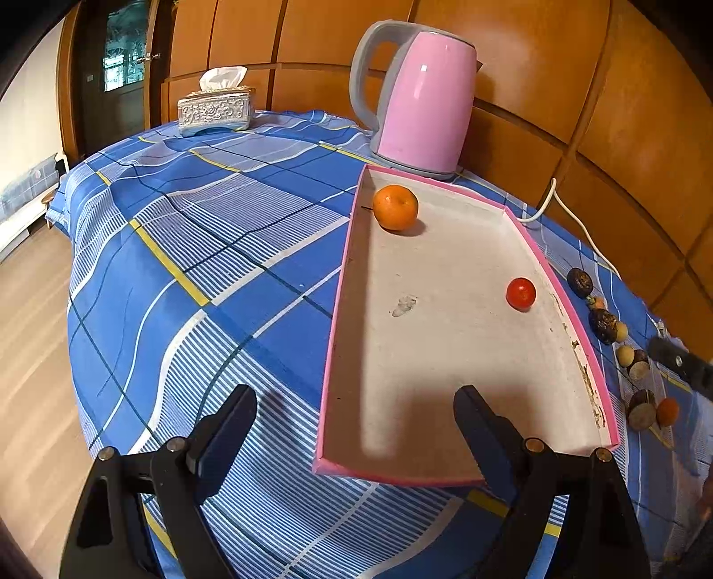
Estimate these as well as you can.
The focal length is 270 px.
<question>Work out how far the orange located at (395, 207) is from the pink kettle located at (424, 98). Give it in inches. Digits only.</question>
<answer>8.6</answer>
<question>Pick the farther one: the orange or the silver tissue box.</question>
<answer>silver tissue box</answer>
<question>Say how far the silver tissue box located at (216, 109) is from the small red tomato located at (520, 294). Give it in inches. Digits only.</question>
<answer>25.0</answer>
